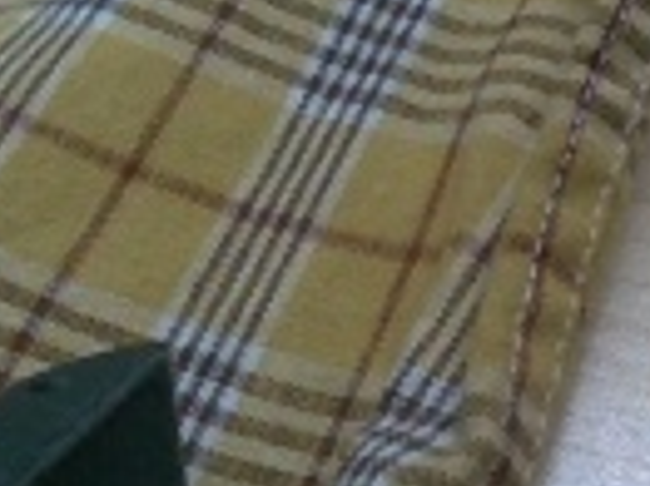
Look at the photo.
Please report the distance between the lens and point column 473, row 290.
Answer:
114 mm.
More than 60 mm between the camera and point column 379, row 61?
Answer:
Yes.
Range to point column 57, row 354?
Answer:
122 mm.
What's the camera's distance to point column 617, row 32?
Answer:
113 mm.
